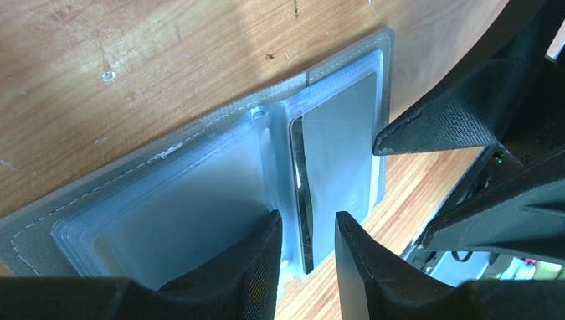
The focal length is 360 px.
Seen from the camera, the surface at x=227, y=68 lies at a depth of 114 mm.
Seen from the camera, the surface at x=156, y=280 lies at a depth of 113 mm.
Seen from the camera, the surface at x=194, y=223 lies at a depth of 118 mm.
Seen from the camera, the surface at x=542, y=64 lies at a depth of 160 mm.
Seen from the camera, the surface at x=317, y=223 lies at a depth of 166 mm.
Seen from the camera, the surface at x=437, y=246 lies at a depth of 135 mm.
